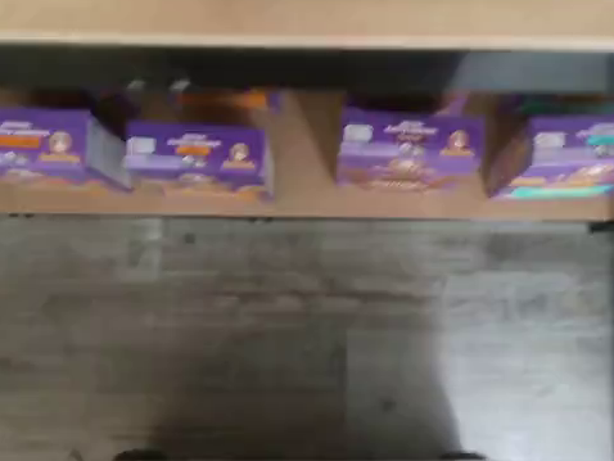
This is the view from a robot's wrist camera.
- How much greater is the camera distance to point (220, 209) than to point (605, 77)?
- 61.9 cm
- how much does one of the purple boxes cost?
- i can't tell the price from this photo.
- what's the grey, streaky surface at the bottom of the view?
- the floor
- Give an estimate of the distance between point (161, 437) and point (412, 221).
- 43.5 cm
- Which has the lower depth value, the shelf board seen at (234, 4) or point (98, 306)?
- the shelf board seen at (234, 4)
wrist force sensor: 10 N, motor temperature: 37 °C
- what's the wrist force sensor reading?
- 10 N
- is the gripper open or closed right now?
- looks open
